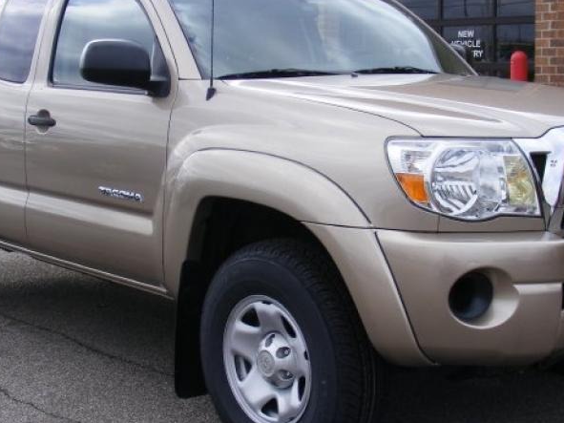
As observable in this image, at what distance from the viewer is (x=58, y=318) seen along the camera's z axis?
639 cm

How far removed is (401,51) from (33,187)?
1.86m

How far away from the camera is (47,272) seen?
774 centimetres

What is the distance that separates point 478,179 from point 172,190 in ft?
4.33

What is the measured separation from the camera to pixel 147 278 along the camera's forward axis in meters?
4.59

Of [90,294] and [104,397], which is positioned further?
[90,294]

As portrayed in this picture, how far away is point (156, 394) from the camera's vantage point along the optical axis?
4908mm

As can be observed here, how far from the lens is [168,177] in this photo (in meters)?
4.32

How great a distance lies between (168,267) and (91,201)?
2.11 feet

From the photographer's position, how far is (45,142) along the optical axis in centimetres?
507

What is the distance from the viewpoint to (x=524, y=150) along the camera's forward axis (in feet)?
11.5

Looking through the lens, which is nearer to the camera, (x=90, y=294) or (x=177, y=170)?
(x=177, y=170)

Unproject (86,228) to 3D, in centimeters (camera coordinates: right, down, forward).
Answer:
(-87, 8, 484)

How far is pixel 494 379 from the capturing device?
5104 millimetres

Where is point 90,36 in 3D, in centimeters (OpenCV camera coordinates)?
(-90, -82, 514)

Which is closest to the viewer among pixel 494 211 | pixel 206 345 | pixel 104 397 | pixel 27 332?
pixel 494 211

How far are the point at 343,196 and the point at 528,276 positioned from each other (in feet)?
2.12

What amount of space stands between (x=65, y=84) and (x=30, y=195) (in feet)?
1.85

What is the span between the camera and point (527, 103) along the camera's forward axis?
3979mm

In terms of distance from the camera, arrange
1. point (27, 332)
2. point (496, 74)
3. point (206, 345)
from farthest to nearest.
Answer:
point (496, 74) → point (27, 332) → point (206, 345)

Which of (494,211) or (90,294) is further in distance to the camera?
(90,294)

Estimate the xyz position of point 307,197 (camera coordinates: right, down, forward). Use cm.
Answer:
(9, -5, 368)

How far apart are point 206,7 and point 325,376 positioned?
1.89 m
